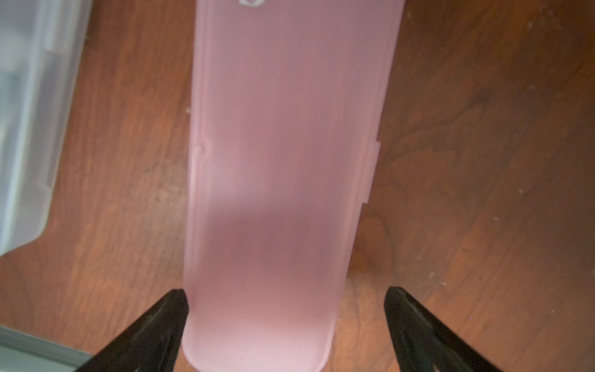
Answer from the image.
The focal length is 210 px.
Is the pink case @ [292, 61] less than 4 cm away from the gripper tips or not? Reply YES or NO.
NO
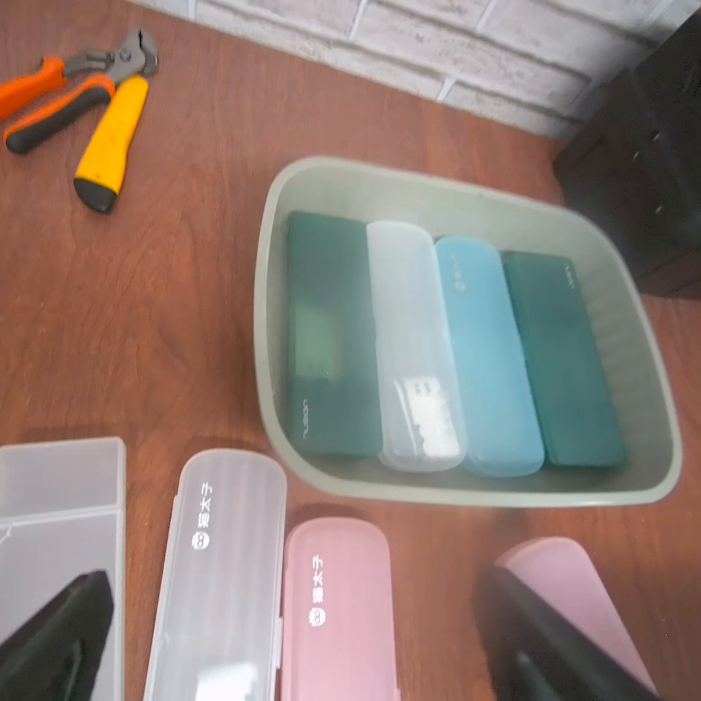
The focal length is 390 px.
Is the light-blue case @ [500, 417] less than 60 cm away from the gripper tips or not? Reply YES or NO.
YES
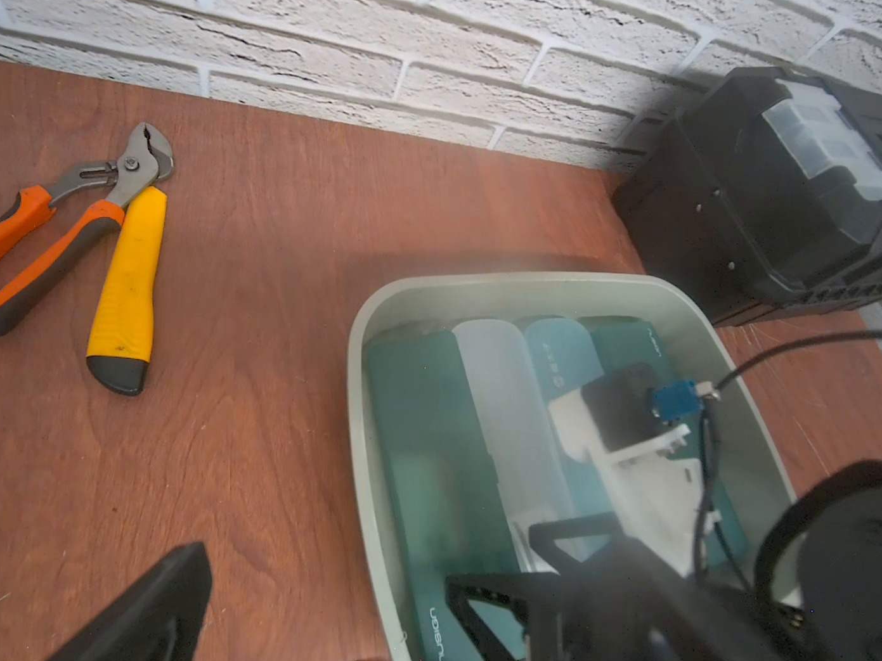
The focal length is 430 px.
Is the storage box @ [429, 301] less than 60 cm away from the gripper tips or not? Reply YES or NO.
YES
